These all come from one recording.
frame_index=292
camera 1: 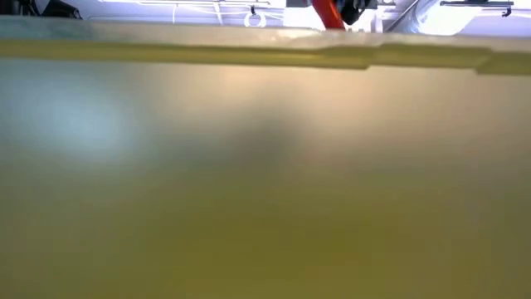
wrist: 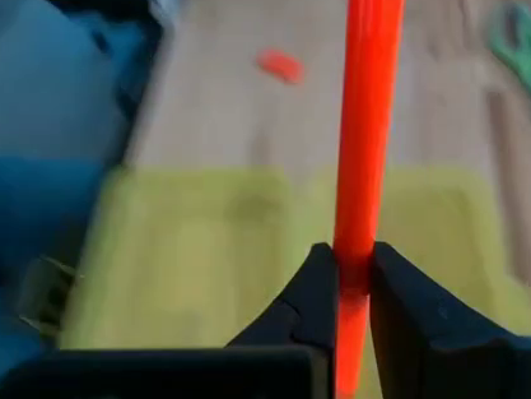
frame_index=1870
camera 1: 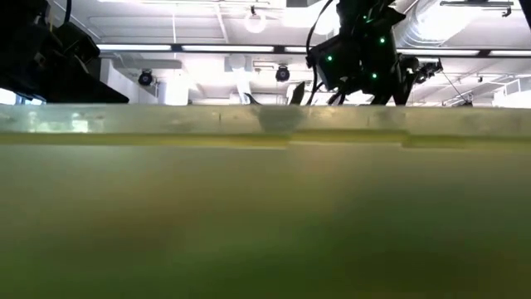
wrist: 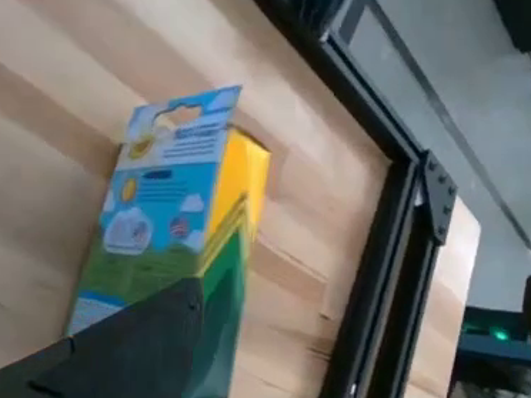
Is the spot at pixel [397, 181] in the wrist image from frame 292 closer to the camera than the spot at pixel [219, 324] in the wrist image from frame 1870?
no
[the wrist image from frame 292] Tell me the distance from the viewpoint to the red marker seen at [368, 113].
0.080 m
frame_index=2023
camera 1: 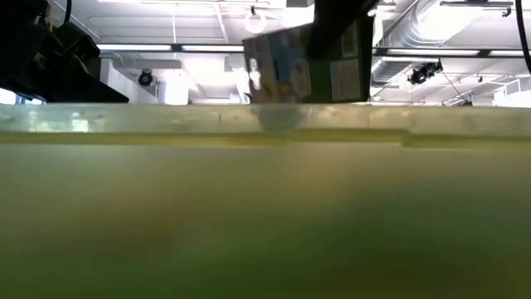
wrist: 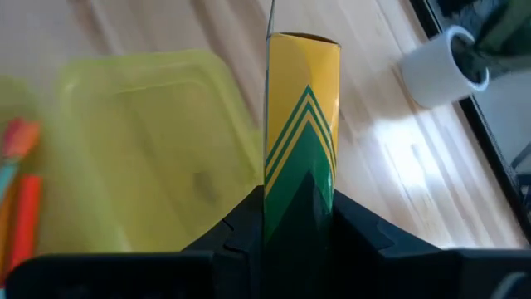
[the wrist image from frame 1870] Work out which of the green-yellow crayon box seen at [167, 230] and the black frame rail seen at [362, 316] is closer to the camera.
the green-yellow crayon box
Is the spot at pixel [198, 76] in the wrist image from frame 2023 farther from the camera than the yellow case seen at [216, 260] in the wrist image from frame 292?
no
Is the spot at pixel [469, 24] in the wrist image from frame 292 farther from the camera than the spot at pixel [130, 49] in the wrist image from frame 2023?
yes
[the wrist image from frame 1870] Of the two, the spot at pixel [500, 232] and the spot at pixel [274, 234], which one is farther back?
the spot at pixel [500, 232]
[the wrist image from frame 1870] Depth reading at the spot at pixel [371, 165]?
0.361 m
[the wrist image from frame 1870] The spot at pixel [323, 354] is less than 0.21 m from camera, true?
no
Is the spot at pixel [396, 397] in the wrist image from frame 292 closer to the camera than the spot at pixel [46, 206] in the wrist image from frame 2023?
yes
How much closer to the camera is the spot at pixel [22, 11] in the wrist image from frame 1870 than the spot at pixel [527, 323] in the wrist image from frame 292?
0.058 m
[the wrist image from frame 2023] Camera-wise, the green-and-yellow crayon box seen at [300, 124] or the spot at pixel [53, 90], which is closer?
the green-and-yellow crayon box seen at [300, 124]
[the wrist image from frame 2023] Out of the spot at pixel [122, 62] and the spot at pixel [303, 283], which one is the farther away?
the spot at pixel [122, 62]
